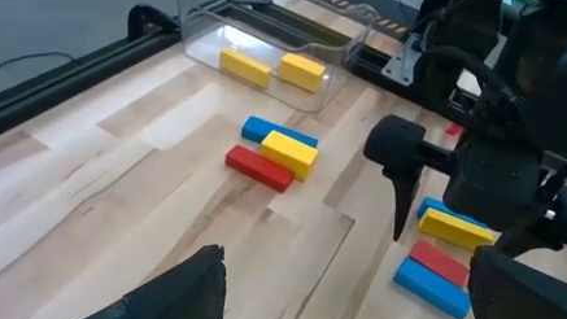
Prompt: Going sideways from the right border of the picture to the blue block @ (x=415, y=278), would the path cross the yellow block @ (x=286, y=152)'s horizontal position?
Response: no

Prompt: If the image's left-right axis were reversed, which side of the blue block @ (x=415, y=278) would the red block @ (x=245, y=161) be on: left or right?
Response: right

